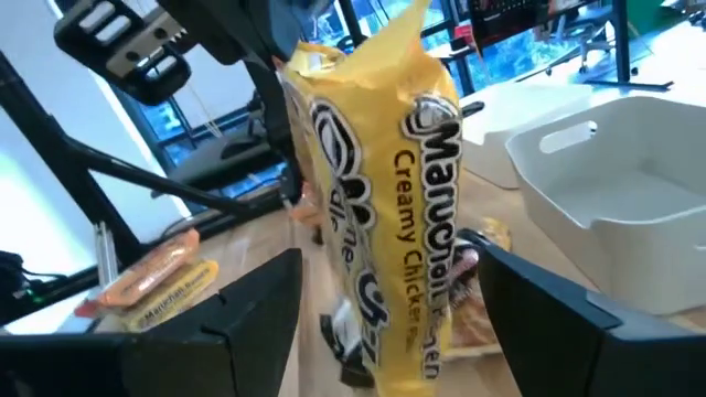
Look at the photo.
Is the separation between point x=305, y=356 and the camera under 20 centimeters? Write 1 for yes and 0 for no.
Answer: 0
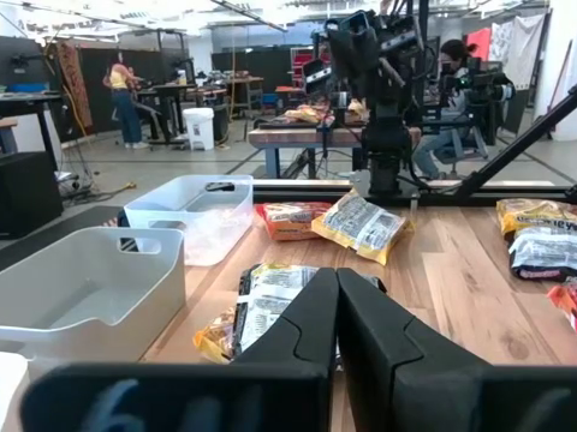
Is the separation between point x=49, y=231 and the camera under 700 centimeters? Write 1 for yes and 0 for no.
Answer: 1
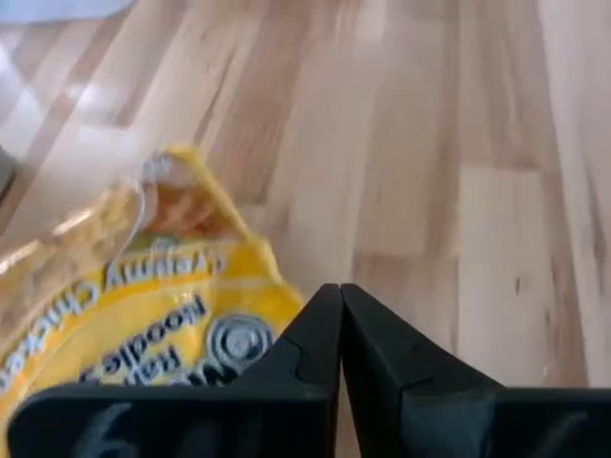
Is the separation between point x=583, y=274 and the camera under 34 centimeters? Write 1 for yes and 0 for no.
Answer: 1
